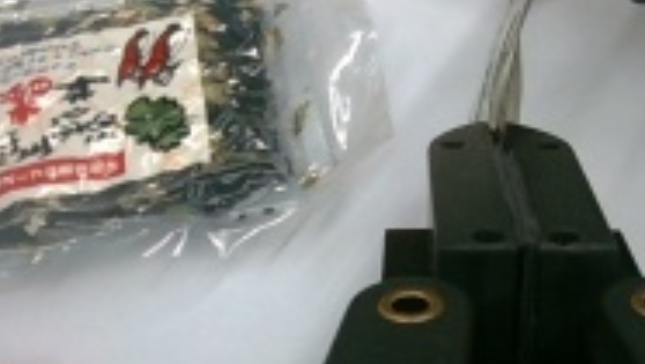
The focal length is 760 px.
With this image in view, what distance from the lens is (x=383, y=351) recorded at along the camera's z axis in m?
0.071

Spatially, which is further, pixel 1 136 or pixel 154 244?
pixel 1 136

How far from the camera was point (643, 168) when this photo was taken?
0.305 m

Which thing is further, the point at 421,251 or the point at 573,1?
the point at 573,1

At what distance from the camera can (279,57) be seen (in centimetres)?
35.5

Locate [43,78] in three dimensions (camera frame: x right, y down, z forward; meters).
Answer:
(-0.121, -0.045, 0.361)

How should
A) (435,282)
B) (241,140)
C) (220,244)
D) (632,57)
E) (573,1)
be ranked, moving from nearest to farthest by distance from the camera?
(435,282) → (220,244) → (241,140) → (632,57) → (573,1)

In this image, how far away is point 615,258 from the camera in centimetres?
8.2

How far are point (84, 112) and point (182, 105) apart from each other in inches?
1.61

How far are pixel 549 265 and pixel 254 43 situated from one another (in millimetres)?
299

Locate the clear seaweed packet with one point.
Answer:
(50, 126)

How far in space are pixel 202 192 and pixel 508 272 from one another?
0.232 m

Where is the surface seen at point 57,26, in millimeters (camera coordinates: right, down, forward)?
(-123, -73, 387)

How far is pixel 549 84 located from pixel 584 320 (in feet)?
0.905

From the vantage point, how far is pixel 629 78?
338 mm

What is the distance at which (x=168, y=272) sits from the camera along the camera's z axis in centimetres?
30.7

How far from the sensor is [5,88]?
0.362 metres

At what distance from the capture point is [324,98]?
0.330 m
